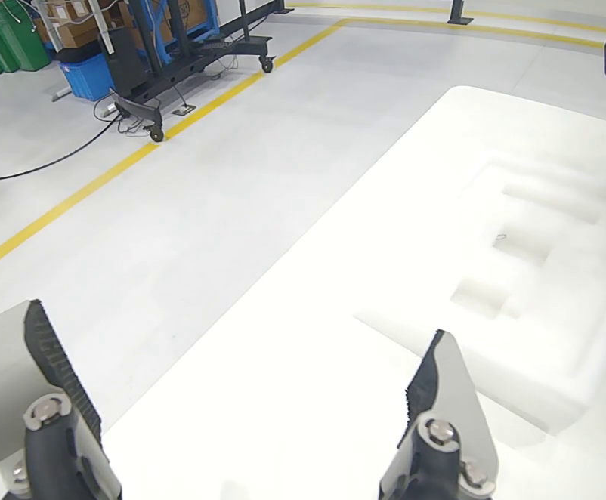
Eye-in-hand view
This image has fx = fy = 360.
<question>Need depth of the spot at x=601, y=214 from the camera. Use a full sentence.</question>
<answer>The estimated depth of the spot at x=601, y=214 from the camera is 44.1 cm.</answer>
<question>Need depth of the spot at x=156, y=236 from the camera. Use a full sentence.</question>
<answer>The estimated depth of the spot at x=156, y=236 from the camera is 142.2 cm.</answer>
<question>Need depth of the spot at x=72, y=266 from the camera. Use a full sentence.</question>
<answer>The estimated depth of the spot at x=72, y=266 from the camera is 132.2 cm.</answer>
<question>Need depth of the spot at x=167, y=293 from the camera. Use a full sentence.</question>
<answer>The estimated depth of the spot at x=167, y=293 from the camera is 119.9 cm.</answer>
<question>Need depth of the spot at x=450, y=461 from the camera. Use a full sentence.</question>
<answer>The estimated depth of the spot at x=450, y=461 from the camera is 7.6 cm.</answer>
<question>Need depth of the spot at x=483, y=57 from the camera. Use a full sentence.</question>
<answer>The estimated depth of the spot at x=483, y=57 from the camera is 247.2 cm.</answer>
